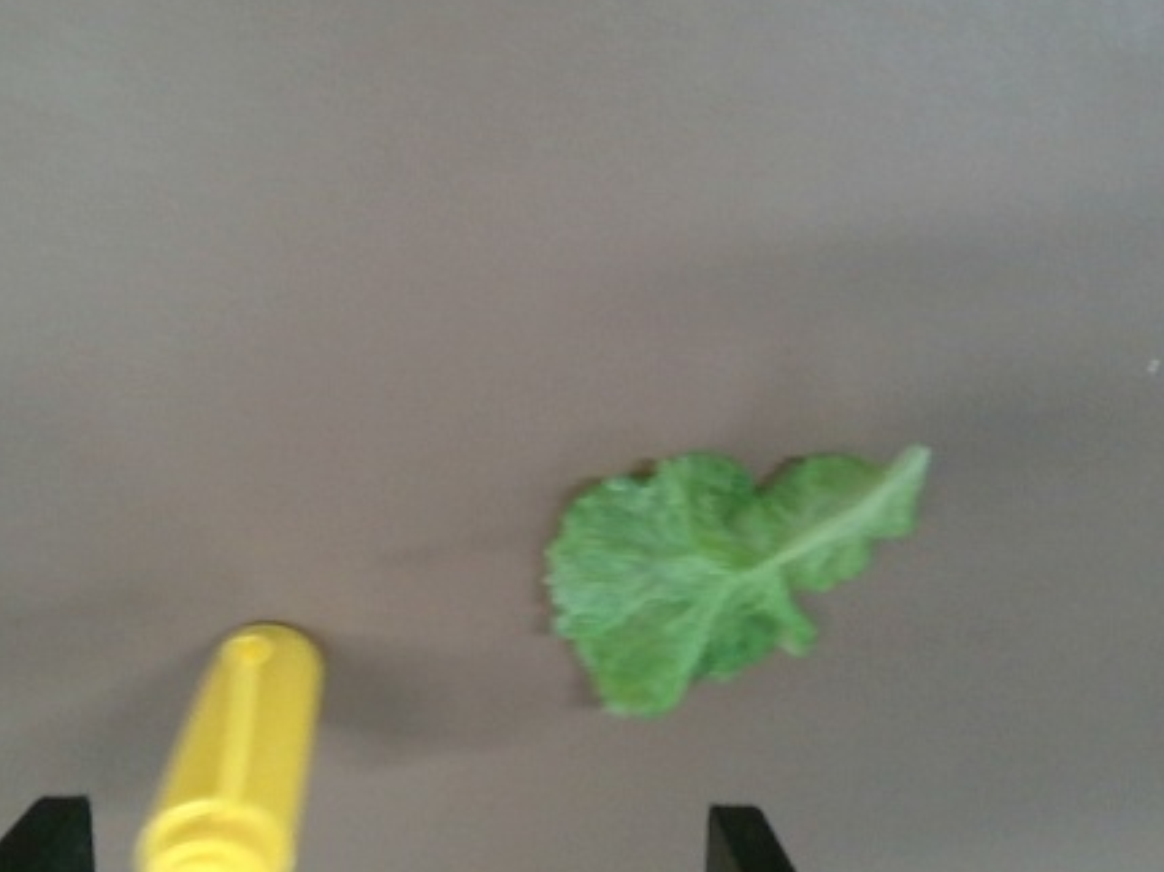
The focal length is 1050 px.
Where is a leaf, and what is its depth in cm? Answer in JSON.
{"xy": [683, 561], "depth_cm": 45.5}
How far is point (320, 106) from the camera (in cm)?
41.3
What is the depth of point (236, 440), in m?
0.446
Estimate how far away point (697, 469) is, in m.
0.460
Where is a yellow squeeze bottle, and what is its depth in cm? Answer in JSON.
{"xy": [215, 854], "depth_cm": 33.2}
